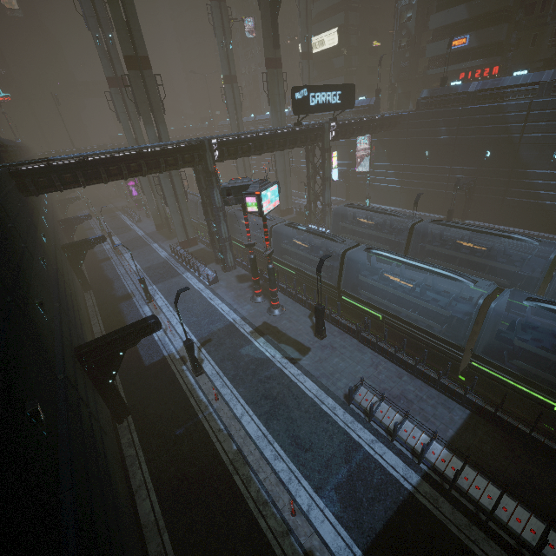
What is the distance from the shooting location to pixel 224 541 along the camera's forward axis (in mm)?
9828

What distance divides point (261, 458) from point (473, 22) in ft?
167

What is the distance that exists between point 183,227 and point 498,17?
4393 centimetres

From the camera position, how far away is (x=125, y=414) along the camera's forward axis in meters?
14.5

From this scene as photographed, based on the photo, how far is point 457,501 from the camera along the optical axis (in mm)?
10133

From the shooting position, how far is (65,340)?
11562 millimetres

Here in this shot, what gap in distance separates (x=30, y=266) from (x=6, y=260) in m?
3.10

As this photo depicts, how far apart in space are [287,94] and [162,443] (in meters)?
85.6

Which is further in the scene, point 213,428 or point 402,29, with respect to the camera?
point 402,29

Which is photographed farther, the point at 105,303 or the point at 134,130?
the point at 134,130

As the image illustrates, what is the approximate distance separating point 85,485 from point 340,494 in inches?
342

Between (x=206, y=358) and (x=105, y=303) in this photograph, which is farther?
(x=105, y=303)

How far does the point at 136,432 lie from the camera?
544 inches

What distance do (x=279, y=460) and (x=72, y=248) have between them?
25.5m

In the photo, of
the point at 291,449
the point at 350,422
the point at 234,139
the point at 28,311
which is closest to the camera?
the point at 28,311

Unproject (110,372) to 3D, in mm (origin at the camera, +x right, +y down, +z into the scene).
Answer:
(-7980, 4498, 13266)

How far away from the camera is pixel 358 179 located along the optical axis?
4359 centimetres

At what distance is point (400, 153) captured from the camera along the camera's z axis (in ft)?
121

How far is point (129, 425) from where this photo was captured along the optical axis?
14.2 m

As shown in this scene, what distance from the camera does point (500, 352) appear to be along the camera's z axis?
14.1 metres

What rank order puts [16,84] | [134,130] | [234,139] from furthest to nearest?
[16,84]
[134,130]
[234,139]

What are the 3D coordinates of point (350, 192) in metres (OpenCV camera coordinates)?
(12.00, -14.16, 46.00)

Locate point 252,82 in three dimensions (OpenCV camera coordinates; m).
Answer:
(-7.02, -53.69, 76.19)
